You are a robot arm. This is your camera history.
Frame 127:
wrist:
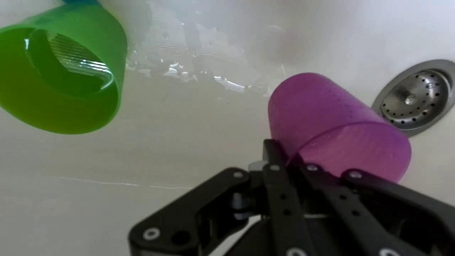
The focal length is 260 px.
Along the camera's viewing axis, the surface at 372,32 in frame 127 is 25.5 centimeters out.
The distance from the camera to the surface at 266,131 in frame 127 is 31.3 centimeters.
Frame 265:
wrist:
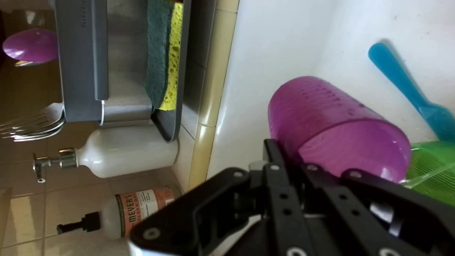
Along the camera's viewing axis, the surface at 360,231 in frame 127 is 7.7 centimeters out.
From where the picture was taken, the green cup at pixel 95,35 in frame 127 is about 16.4 centimeters away.
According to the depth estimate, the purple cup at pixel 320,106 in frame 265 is 14.3 centimeters from the camera.
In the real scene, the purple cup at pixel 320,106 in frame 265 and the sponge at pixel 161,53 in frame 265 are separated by 19.9 centimeters, point to point.
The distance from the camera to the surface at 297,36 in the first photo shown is 25.0 centimeters.
